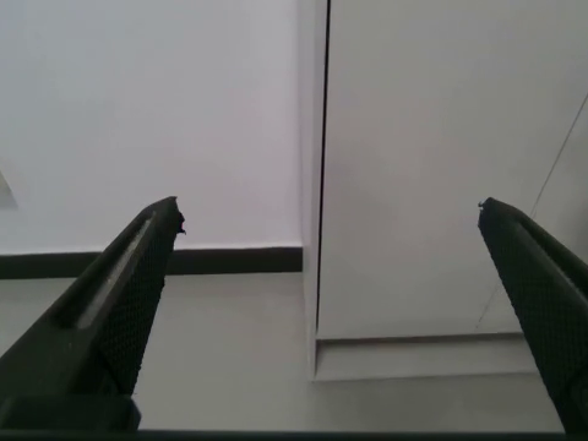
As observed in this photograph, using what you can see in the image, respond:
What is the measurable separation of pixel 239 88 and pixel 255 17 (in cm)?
9.0

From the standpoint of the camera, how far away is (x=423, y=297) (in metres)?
0.47

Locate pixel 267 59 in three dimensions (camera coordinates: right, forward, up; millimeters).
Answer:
(-34, 515, 208)

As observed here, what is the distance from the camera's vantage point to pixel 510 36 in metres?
0.29

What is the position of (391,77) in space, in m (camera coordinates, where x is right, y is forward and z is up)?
(0.074, 0.302, 0.108)

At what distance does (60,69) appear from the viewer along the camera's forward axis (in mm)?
515

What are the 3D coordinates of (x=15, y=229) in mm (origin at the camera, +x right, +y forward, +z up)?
(-458, 653, -15)

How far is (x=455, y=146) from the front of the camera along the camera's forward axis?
0.34 meters

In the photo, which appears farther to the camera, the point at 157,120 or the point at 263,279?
the point at 263,279

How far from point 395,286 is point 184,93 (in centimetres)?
37.0

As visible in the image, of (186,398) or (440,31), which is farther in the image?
(186,398)

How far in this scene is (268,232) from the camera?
0.68 metres

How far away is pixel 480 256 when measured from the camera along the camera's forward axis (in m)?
0.43

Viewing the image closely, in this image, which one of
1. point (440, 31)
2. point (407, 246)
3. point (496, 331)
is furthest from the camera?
point (496, 331)

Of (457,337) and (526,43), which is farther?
(457,337)

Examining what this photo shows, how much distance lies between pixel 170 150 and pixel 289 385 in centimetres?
38.6

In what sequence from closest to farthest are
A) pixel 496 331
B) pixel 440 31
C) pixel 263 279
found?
pixel 440 31
pixel 496 331
pixel 263 279

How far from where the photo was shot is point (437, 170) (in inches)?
14.11

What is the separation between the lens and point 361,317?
1.610 ft

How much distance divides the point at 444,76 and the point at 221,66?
0.32 meters

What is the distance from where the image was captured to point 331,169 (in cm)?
34.9

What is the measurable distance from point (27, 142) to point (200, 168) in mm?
244

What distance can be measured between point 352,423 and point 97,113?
1.808ft
